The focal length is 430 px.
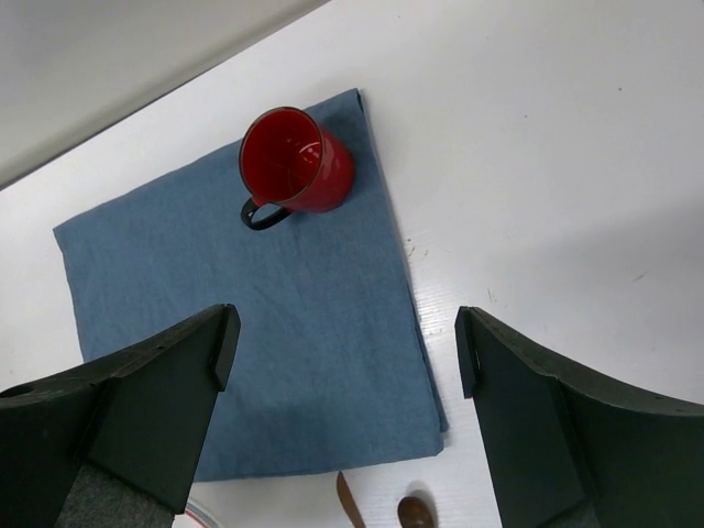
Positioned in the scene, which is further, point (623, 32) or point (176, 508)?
point (623, 32)

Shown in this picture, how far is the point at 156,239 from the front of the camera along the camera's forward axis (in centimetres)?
54.6

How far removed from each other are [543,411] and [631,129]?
1.220 feet

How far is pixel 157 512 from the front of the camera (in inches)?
3.90

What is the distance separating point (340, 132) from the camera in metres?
0.459

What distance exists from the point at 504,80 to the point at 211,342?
1.253ft

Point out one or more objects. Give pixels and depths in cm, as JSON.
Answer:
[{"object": "mug", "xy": [303, 160], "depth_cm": 47.1}]

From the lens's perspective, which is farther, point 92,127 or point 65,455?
point 92,127

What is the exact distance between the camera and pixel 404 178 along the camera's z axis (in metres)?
0.437

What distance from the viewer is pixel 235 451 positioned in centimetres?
48.4

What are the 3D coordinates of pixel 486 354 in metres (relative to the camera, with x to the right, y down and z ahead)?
(0.036, 0.027, 0.123)

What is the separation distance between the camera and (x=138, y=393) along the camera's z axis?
91 mm

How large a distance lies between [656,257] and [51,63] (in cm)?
62.5

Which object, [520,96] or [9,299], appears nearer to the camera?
[520,96]

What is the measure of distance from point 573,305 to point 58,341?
66.4cm

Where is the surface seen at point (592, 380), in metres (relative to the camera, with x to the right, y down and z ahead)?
(0.045, 0.023, 0.084)

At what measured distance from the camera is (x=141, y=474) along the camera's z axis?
92 millimetres

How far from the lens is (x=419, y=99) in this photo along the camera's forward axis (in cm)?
43.5
